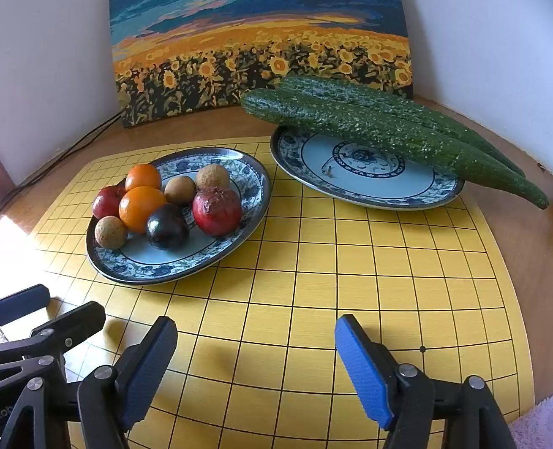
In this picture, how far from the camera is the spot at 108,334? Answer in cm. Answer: 12 cm
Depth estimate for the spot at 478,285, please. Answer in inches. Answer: 5 in
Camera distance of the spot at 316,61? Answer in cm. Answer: 33 cm
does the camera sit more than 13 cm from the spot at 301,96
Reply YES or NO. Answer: YES
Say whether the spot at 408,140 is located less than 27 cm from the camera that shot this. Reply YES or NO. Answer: YES
